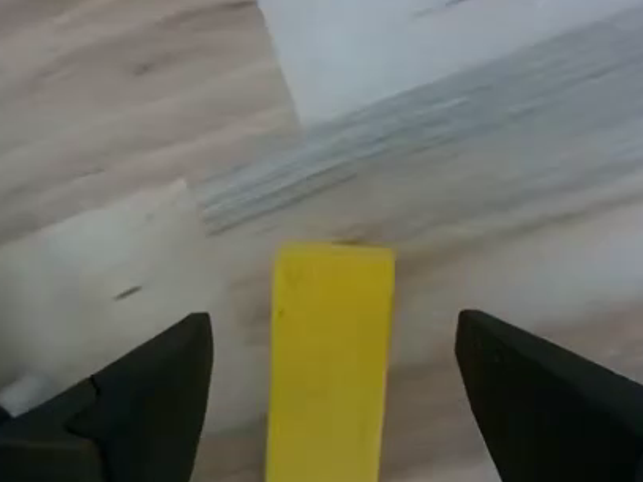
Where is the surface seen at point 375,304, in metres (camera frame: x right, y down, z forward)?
(0.011, 0.013, 0.108)

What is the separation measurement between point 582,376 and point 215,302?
8.0cm

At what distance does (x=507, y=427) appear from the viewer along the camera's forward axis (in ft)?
0.288

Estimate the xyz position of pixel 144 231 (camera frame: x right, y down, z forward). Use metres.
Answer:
(-0.043, -0.002, 0.123)

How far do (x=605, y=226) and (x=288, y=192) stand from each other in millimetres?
71

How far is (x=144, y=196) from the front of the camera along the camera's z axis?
12.1 centimetres

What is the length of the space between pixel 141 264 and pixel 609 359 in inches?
4.43

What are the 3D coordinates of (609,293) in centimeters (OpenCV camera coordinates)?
(6.4, 1.2, 11.9)

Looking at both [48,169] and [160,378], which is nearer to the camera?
[160,378]

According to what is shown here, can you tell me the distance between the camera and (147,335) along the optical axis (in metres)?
0.127

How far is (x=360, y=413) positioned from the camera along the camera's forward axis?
0.367 ft

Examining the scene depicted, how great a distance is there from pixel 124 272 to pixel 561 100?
4.25 inches

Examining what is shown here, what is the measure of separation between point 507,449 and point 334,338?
0.039 m

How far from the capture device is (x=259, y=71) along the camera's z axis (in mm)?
115

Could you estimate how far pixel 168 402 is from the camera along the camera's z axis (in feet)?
0.254

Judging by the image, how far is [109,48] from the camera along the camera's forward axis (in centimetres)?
11.6

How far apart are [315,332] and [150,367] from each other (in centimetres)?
4.2

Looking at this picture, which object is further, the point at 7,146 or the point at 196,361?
the point at 7,146

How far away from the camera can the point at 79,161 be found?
121 millimetres

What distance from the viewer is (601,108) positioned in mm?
112

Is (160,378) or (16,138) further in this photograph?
(16,138)
